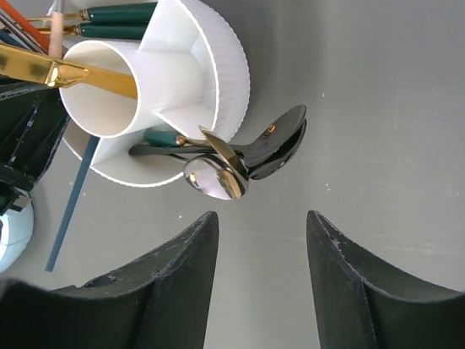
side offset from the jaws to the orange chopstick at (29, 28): 14.9 cm to the left
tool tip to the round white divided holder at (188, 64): 16.4 cm
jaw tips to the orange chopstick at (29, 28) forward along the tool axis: 12.4 cm
